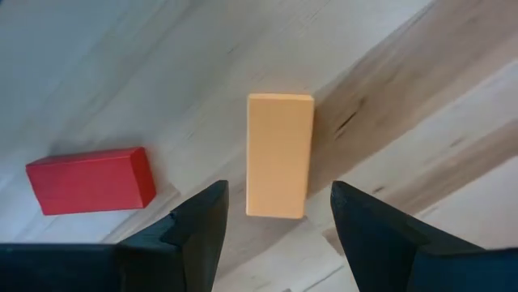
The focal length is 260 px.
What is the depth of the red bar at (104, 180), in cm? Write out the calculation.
Actual span ≈ 6.4 cm
Edges: (32, 188), (152, 176)
Span in pixels = sqrt((152 - 32)^2 + (188 - 176)^2) = 121 px
Distance = focal length * actual span / span in pixels = 260 * 6.4 / 121 = 13.8 cm
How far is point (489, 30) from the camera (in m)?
0.113
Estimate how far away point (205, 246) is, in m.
0.076
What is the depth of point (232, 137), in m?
0.137
